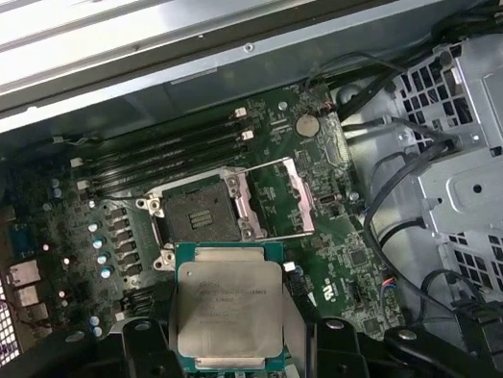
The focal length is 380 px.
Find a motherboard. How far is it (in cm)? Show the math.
Position in the image: (254, 168)
Endpoints: (14, 289), (363, 204)
Size in pixels = √((363 - 14)² + (289 - 204)²) = 359 px
Actual size ≈ 30.0 cm
Depth = focal length · actual size / size in pixels = 380 · 30.0 / 359 = 31.8 cm
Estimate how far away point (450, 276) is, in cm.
34.2
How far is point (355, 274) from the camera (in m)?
0.330
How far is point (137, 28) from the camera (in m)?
0.374
